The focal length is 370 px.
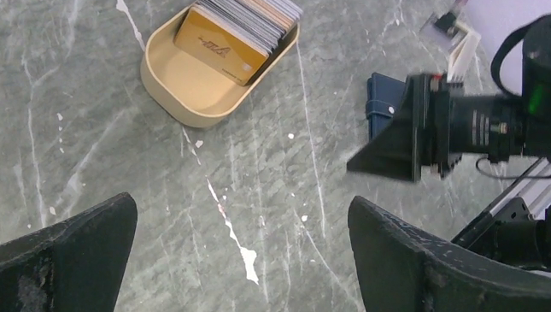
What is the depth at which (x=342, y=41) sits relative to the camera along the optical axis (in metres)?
0.518

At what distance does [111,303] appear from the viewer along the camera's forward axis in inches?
4.75

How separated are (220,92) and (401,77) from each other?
30.1cm

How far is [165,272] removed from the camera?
327 mm

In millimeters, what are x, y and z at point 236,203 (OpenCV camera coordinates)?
(-41, 49, 377)

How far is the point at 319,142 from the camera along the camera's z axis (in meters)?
0.452

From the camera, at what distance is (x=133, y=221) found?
5.74 inches

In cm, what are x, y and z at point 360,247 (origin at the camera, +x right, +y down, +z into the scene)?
(3.0, 3.2, 13.2)

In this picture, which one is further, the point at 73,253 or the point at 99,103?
the point at 99,103

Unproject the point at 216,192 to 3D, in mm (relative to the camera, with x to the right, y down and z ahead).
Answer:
(-60, 37, 370)

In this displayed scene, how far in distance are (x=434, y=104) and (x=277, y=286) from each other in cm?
23.2

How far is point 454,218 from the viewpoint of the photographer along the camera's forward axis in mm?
539

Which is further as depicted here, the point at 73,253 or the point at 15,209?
the point at 15,209

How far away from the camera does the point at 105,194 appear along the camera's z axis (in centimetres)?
31.8

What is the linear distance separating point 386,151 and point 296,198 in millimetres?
110

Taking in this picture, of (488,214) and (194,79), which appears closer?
(194,79)

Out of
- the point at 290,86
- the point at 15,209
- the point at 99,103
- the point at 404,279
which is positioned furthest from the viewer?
the point at 290,86

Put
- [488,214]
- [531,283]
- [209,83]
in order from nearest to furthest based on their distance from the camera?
[531,283] → [209,83] → [488,214]

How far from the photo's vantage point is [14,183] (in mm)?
285

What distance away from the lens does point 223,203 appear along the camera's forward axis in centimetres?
37.1

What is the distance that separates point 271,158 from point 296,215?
0.069 m

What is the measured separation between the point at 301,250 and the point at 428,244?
1.042 ft

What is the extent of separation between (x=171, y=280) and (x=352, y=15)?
1.422ft
